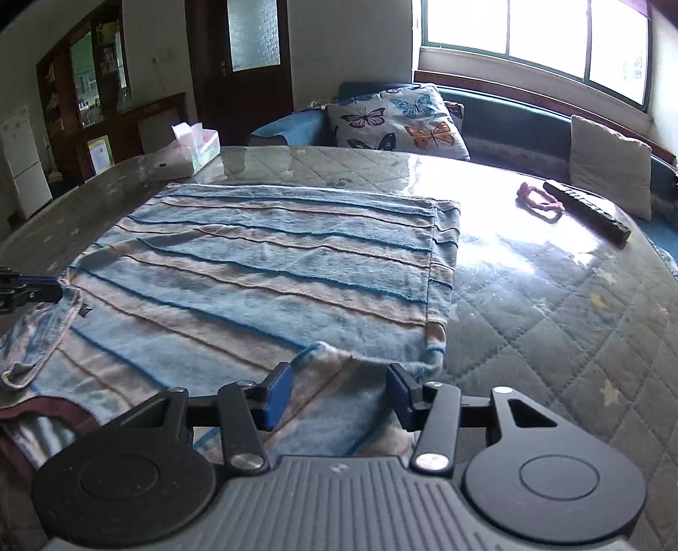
Between the point at (168, 368) and the point at (133, 166), the one that comes first in depth is the point at (168, 368).
When the point at (558, 72) and the point at (126, 133) are compared by camera distance, the farther is the point at (126, 133).
The distance separating the point at (558, 72) and the point at (347, 405) is roughly 284.0 cm.
From the camera, the point at (164, 288) is more distant than the point at (210, 412) by 17.0 cm.
Relative to the camera, the point at (347, 405) sits at a depth of 16.2 cm.
Measured in 3D, the distance from the point at (164, 288) to the point at (126, 133) is 305.4 cm.
